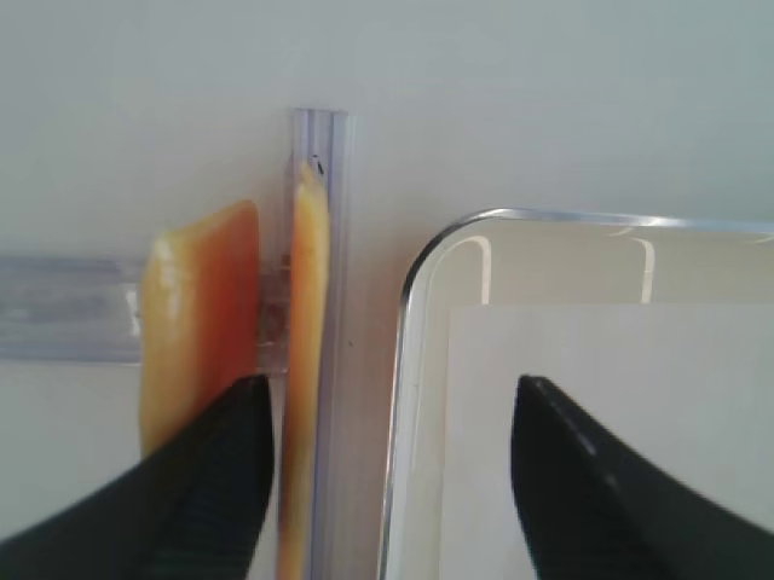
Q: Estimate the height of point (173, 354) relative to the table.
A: 10 cm.
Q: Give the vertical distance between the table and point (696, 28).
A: 0 cm.
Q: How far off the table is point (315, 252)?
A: 9 cm.
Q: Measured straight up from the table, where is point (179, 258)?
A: 10 cm.
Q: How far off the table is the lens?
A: 19 cm.
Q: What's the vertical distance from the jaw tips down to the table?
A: 8 cm.
